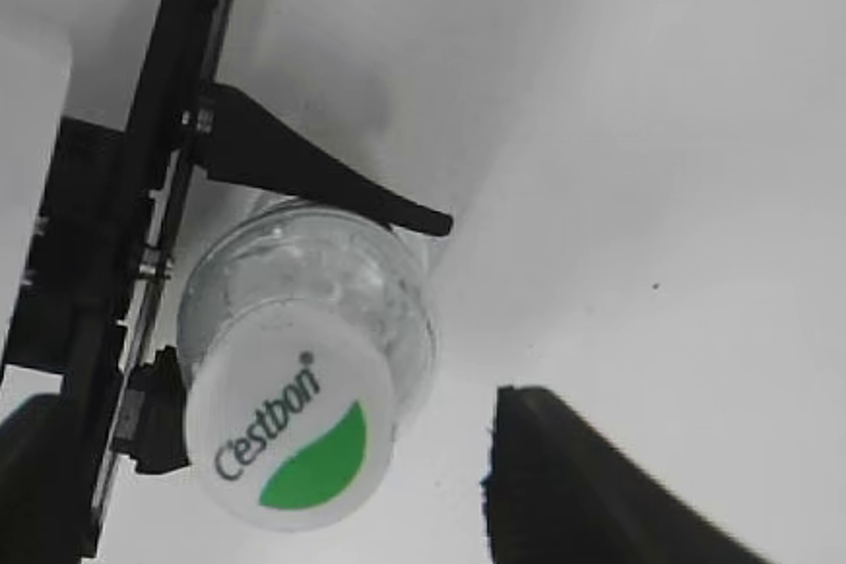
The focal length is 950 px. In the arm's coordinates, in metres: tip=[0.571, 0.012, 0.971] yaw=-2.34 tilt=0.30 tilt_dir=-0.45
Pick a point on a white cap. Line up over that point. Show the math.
White cap: at (290, 409)
Spot straight below the gripper: (304, 391)
Offset right in the image ≈ -0.001 m
Offset up in the image ≈ -0.003 m
Image right, in the arm's axes = (cos(yaw), sin(yaw)) = (cos(-2.34), sin(-2.34)) = (-0.696, -0.718)
Image up, in the arm's axes = (-sin(yaw), cos(yaw)) = (0.718, -0.696)
Move = offset right · image right + offset up · image up = -0.001 · (-0.696, -0.718) + (-0.003) · (0.718, -0.696) = (-0.001, 0.003) m
Goal = tip + move = (0.571, 0.012) + (-0.001, 0.003) = (0.570, 0.015) m
Distance to move = √((-0.001)² + 0.003²) = 0.003 m
Already lined up (within 0.02 m)? 0.003 < 0.02, so yes
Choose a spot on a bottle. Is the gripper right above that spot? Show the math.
Bottle: at (303, 322)
Spot straight below the gripper: (304, 391)
Offset right in the image ≈ 0.000 m
Offset up in the image ≈ 0.010 m
Image right, in the arm's axes = (cos(yaw), sin(yaw)) = (cos(-2.34), sin(-2.34)) = (-0.696, -0.718)
Image up, in the arm's axes = (-sin(yaw), cos(yaw)) = (0.718, -0.696)
Move = offset right · image right + offset up · image up = 0.000 · (-0.696, -0.718) + 0.010 · (0.718, -0.696) = (0.007, -0.007) m
Goal = tip + move = (0.571, 0.012) + (0.007, -0.007) = (0.578, 0.005) m
Distance to move = √(0.007² + (-0.007)²) = 0.010 m
Lined up (within 0.02 m)? 0.010 < 0.02, so yes
